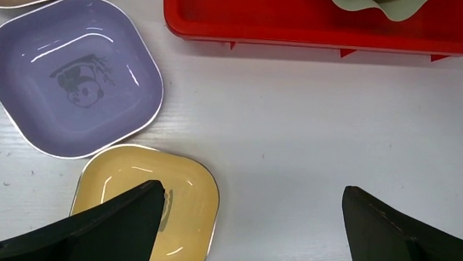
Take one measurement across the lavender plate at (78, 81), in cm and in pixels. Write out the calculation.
True size ≈ 14.4 cm
Edge pixels: (6, 111), (142, 40)
Apparent size = √((142 - 6)² + (111 - 40)²) = 153 px
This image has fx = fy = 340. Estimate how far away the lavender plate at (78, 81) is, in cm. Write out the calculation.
Depth = focal length × true size / apparent size = 340 × 14.4 / 153 = 32.0 cm
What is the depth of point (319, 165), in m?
0.435
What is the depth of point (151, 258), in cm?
37.6
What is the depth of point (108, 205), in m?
0.110
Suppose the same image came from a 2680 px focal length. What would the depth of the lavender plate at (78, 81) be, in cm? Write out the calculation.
Depth = focal length × true size / apparent size = 2680 × 14.4 / 153 = 252.2 cm
